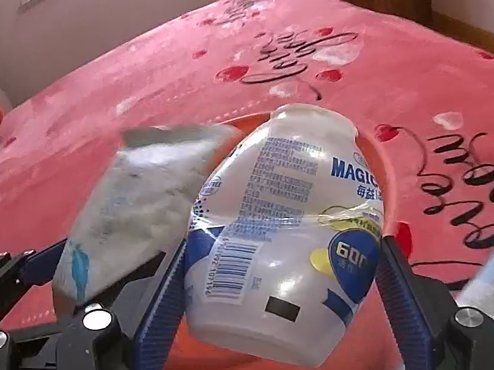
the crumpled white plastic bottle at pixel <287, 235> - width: 59 mm
